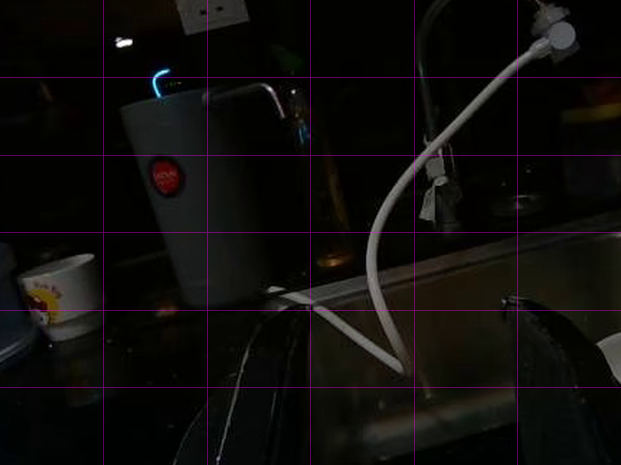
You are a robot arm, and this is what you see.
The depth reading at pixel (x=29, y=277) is 68.0 cm.
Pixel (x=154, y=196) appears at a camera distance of 65.8 cm.
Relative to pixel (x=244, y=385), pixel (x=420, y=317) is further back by 61.3 cm.
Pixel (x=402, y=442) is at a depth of 68.6 cm.
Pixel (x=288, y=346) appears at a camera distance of 9.1 cm.
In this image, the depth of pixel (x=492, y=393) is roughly 70.5 cm.
